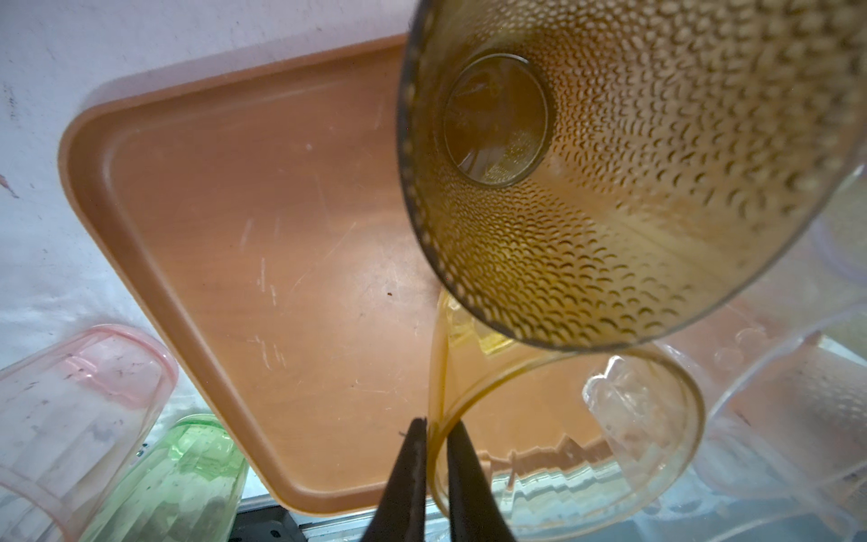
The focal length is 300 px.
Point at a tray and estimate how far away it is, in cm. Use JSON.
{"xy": [233, 189], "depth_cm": 13.8}
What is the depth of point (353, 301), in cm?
16.7
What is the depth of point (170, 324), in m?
0.160
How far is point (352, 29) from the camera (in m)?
0.120
